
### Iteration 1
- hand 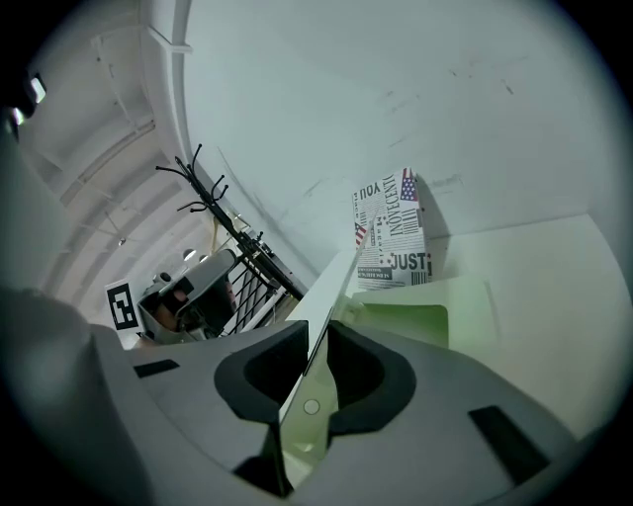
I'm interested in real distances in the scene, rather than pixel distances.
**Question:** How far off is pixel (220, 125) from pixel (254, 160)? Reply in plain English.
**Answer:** About 304 mm apart.

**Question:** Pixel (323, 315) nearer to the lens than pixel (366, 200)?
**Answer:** no


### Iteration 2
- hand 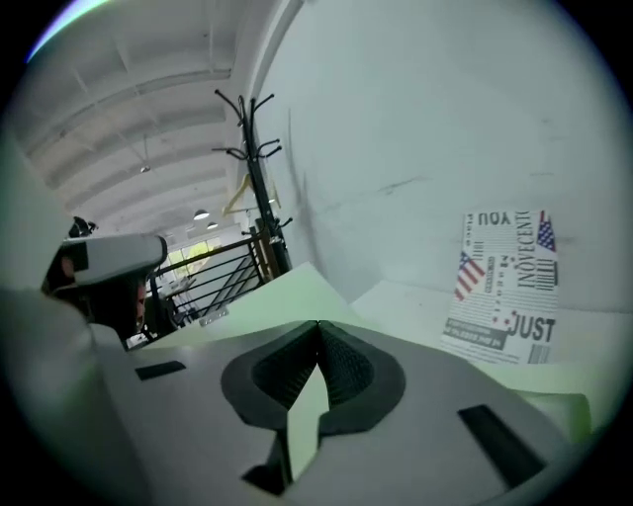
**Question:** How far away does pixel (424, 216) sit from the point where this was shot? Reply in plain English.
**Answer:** 315 mm, roughly.

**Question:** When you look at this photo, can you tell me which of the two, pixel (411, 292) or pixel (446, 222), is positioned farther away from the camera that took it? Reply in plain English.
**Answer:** Pixel (411, 292), it's more distant.

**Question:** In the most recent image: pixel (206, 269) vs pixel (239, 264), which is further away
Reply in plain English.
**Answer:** Pixel (239, 264), I'd say.

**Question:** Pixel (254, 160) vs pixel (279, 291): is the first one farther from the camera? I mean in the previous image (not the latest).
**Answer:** no

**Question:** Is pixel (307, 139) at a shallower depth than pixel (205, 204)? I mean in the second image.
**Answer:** yes

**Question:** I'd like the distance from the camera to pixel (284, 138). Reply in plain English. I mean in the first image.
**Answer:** 419 mm.

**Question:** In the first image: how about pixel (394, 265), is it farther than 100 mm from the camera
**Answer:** yes

